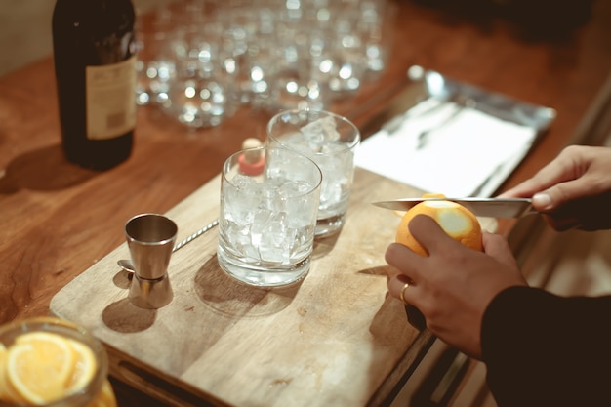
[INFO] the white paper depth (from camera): 123.1 cm.
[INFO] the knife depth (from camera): 99.6 cm.
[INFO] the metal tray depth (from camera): 137.3 cm.
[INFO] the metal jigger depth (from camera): 86.1 cm.
